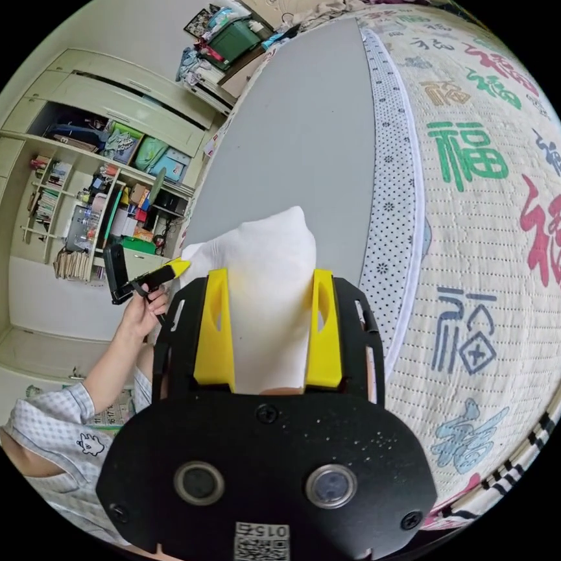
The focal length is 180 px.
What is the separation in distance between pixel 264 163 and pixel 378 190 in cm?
27.6

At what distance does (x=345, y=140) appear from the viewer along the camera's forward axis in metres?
0.259

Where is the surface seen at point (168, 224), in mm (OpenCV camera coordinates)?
(-1557, -781, 2183)

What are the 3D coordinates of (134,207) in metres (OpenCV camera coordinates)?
(-1.763, -0.874, 1.679)

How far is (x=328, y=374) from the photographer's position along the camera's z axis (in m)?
0.062

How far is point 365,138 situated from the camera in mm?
236

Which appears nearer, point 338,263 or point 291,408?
point 291,408

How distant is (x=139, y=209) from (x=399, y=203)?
8.320ft

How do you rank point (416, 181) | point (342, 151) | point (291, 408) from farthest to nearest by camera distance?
1. point (342, 151)
2. point (416, 181)
3. point (291, 408)

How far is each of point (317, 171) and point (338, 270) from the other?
0.185 m

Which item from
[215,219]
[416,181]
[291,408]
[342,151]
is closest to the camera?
[291,408]

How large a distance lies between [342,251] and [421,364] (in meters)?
0.178

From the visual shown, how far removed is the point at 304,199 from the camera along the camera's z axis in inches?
11.61

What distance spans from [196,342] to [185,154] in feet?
8.119

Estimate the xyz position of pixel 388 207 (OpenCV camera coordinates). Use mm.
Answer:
(149, -98, 213)

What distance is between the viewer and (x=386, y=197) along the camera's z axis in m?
0.216

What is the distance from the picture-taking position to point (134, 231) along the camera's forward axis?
5.631 feet

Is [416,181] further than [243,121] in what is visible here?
No

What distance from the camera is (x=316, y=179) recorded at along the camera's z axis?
11.27 inches

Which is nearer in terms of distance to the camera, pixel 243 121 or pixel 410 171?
pixel 410 171

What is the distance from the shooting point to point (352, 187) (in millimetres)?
245

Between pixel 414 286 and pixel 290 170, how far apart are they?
0.299 metres

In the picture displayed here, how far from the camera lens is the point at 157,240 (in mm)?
2122
